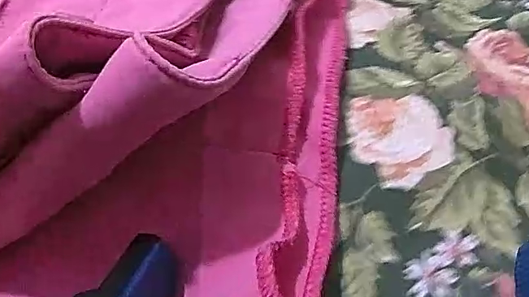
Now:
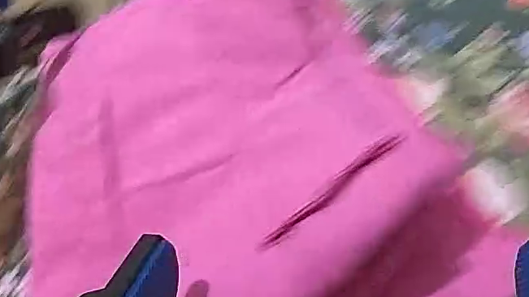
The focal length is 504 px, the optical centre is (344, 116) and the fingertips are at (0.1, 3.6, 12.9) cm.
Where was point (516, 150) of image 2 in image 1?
[485, 92]
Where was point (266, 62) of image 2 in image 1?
out of view
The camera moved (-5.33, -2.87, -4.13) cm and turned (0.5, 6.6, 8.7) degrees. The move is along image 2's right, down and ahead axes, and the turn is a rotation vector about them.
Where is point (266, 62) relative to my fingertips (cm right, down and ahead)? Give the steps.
Match in image 1: out of view, so can't triangulate
Depth by eye ~ 19.9 cm
Right of the camera = (x - centre x) * depth / focal length = (266 - 344) * 19.9 / 504 = -3.1 cm
Down from the camera = (y - centre y) * depth / focal length = (62 - 116) * 19.9 / 504 = -2.1 cm
From the fingertips = (right, down, depth) - fingertips = (-3.1, -2.1, 19.9) - (0.1, 3.6, 12.9) = (-3.2, -5.7, 7.0) cm
Would the fingertips close on that exact spot? no
